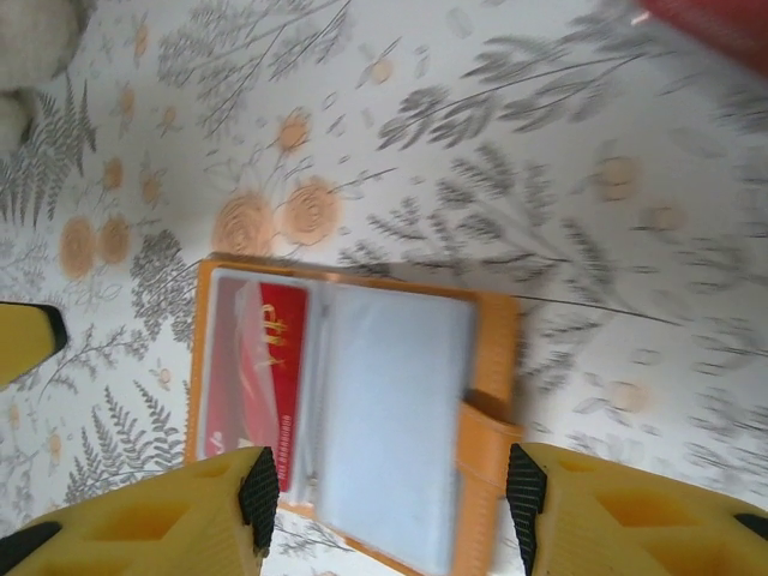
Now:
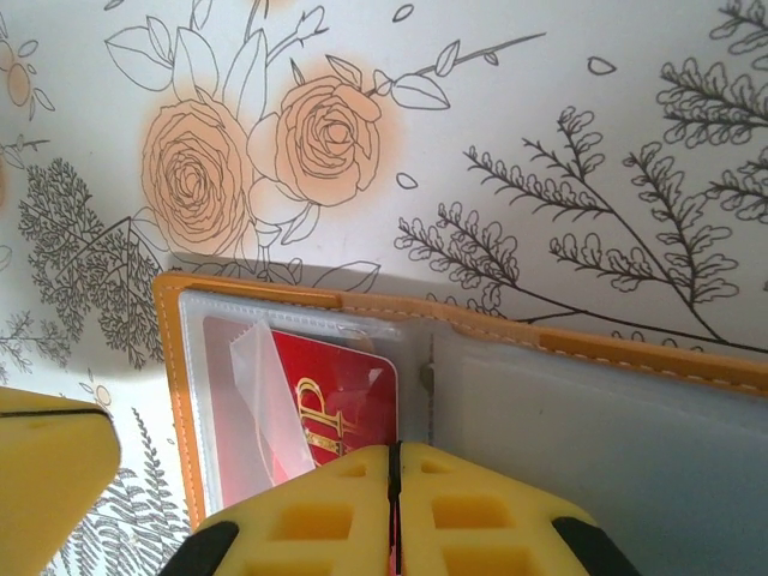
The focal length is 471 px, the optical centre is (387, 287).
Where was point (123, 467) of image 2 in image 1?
[169, 427]
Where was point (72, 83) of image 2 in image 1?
[182, 190]
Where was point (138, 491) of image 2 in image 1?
[177, 443]
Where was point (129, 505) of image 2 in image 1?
[168, 457]
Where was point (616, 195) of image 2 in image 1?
[425, 231]
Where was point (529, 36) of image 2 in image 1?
[391, 169]
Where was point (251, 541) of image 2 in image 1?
on the gripper
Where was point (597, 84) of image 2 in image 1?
[415, 187]
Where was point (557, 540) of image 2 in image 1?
on the gripper
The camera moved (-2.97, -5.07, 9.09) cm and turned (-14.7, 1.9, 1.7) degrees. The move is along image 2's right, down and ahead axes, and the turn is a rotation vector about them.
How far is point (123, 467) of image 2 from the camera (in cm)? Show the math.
Same point in image 1: (169, 427)
Lens distortion: small
Corrected for the turn = (169, 427) rotated by (14.7, -1.9, -1.7) degrees = (162, 310)
Parallax in y = 310 − 467 = -157 px
Pixels from centre = 310 − 287 = 23 px
Depth = (focal length × move down − pixels from centre × move ahead) ÷ parallax = (471 × (-5.07) − 23 × 9.09) ÷ (-157) = (-2387.97 − 209.07) ÷ (-157) = -2597.04 ÷ (-157) = 16.5 cm
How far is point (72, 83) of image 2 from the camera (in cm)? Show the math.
Same point in image 1: (182, 190)
Lens distortion: small
Corrected for the turn = (182, 190) rotated by (14.7, -1.9, -1.7) degrees = (138, 58)
Parallax in x = 138 − 72 = 66 px
Pixels from centre = 138 − 387 = -249 px
Depth = (focal length × move right − pixels from centre × move ahead) ÷ parallax = (471 × (-2.97) − (-249) × 9.09) ÷ 66 = (-1398.87 − (-2263.41)) ÷ 66 = 864.54 ÷ 66 = 13.1 cm
